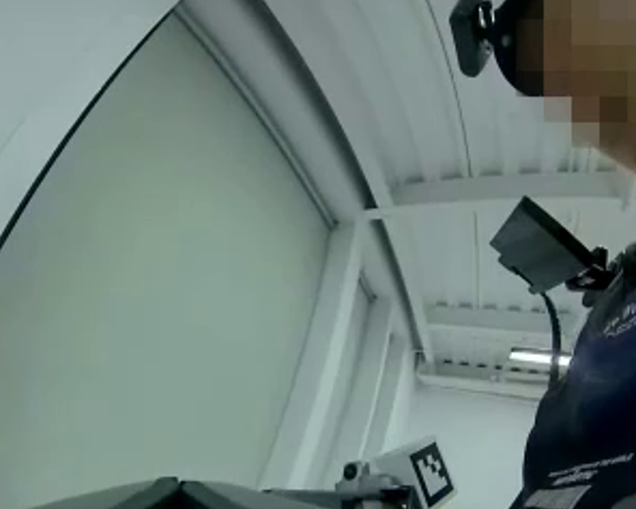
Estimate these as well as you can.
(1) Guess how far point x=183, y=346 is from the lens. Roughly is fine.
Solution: 3 feet.
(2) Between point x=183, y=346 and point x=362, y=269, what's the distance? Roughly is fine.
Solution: 6 feet.
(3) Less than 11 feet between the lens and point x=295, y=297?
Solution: Yes.
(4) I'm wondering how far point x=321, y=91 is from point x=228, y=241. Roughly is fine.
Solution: 3 feet.
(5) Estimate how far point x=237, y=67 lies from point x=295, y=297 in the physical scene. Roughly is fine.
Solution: 4 feet.
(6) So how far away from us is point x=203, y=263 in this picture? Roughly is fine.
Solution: 4 feet.
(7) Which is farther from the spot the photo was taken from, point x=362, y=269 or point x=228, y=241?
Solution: Point x=362, y=269.
